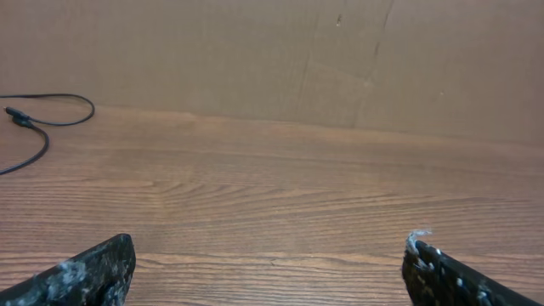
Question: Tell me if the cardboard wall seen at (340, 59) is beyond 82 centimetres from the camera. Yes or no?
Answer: No.

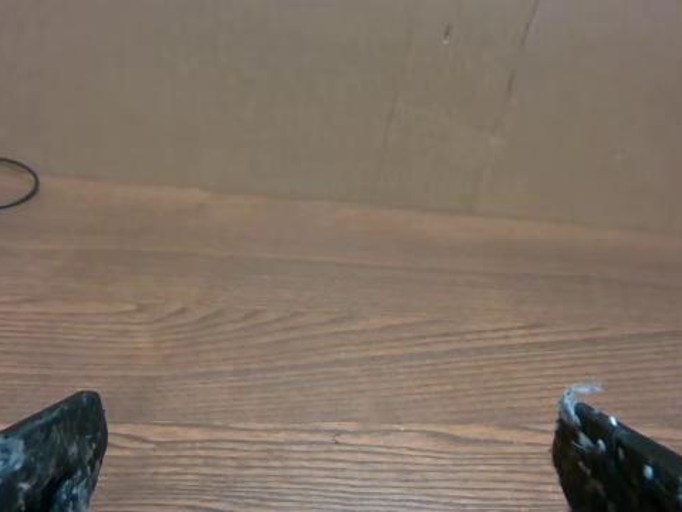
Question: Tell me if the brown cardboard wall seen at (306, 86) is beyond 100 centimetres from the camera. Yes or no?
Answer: No.

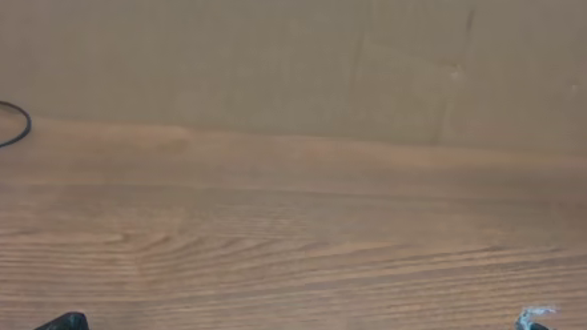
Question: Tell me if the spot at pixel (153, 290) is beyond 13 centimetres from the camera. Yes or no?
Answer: Yes.

